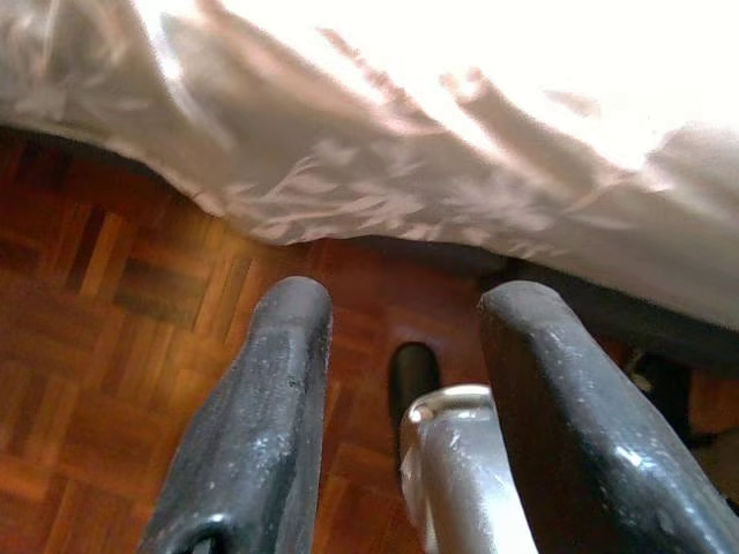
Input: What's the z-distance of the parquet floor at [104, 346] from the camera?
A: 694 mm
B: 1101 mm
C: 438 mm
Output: A
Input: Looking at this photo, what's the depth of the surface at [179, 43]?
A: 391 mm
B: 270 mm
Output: B
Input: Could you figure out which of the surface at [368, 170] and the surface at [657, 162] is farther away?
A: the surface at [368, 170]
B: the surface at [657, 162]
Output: A
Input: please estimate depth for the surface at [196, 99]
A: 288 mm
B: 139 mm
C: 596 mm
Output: A
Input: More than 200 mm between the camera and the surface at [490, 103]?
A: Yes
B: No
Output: A
